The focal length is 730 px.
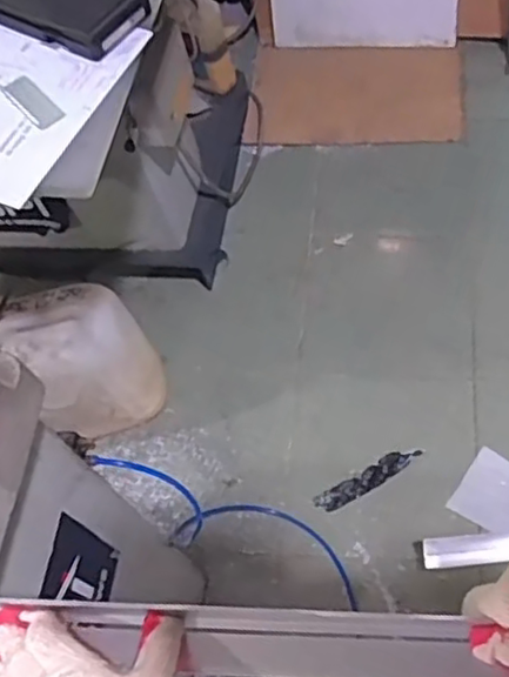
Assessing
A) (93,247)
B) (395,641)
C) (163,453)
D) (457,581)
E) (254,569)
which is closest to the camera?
(395,641)

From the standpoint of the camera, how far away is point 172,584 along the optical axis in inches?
54.91

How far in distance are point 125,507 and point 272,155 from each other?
1.320 m

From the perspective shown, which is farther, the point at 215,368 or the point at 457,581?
the point at 215,368

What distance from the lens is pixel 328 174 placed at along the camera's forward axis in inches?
78.88

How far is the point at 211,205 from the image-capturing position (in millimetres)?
1939

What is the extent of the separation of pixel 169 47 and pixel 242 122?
26.24 inches

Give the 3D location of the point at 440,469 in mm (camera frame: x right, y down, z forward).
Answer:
(402, 282, 1530)

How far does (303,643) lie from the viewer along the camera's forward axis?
534 millimetres

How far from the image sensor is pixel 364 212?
6.423 feet

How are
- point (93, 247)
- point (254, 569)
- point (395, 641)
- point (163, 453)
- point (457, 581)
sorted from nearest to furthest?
point (395, 641) → point (457, 581) → point (254, 569) → point (163, 453) → point (93, 247)

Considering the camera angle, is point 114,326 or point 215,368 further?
point 215,368

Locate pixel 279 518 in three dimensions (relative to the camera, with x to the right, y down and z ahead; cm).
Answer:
(5.9, 38.2, 155.9)

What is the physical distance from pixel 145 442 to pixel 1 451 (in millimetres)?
1029

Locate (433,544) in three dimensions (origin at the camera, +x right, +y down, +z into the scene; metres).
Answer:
(0.354, 0.406, 1.400)

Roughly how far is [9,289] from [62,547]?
1.346m

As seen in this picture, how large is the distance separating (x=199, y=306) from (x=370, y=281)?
1.427ft

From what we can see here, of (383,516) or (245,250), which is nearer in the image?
(383,516)

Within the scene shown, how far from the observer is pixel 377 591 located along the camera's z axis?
4.682 feet

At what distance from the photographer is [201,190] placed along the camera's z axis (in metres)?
1.901

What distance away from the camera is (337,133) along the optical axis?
2.076 metres

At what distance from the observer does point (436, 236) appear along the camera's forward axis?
1883mm

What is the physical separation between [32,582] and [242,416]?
890mm
